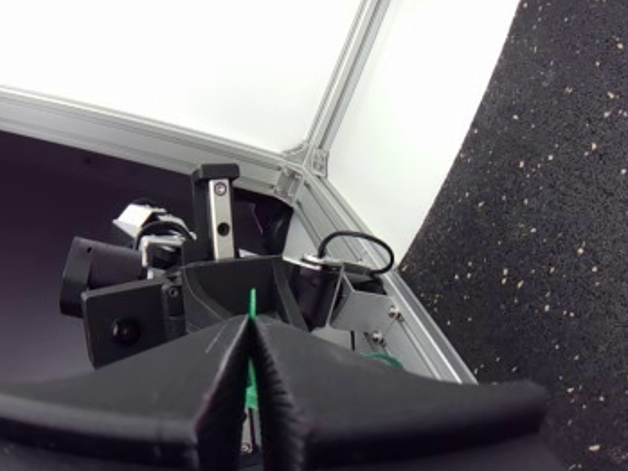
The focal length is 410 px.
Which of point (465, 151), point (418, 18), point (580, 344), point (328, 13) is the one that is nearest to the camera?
point (580, 344)

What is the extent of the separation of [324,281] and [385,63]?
1.376 feet

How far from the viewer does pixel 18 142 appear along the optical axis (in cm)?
231.9

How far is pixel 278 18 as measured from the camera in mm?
675

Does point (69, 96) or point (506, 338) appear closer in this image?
point (506, 338)

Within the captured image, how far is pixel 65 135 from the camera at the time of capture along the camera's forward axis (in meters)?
0.611

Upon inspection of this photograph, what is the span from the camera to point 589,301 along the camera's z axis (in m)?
0.278

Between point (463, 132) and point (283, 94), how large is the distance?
401 mm

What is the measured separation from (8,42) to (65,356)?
1202 millimetres

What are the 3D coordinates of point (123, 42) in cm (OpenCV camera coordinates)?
(-32.9, -34.4, 60.9)

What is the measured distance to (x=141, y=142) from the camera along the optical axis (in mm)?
672

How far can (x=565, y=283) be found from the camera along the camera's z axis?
303 millimetres

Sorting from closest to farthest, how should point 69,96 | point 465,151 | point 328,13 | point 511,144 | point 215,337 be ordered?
point 215,337 < point 511,144 < point 465,151 < point 69,96 < point 328,13

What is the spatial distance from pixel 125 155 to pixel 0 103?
0.260m

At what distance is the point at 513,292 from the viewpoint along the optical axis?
354 mm

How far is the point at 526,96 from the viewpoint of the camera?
0.369 m

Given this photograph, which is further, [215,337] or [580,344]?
[580,344]

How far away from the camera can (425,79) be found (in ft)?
1.796

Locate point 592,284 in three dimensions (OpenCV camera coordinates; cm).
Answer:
(23.1, 4.2, 27.8)

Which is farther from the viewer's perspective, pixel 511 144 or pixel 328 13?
pixel 328 13

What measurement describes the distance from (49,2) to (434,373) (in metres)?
0.812

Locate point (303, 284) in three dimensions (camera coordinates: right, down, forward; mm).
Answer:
(-11, 53, 436)

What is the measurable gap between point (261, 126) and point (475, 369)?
58.9 centimetres
